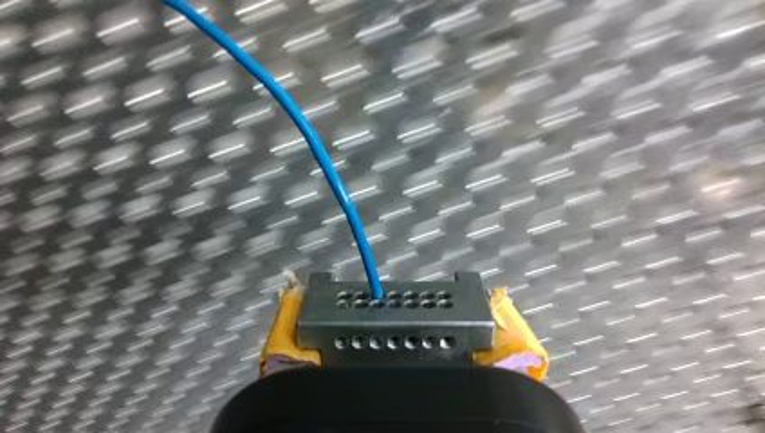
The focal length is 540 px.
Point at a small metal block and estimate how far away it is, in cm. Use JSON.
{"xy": [428, 325], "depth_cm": 12.1}
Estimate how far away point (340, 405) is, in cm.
8.3
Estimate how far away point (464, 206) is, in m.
0.180
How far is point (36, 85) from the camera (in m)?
0.163
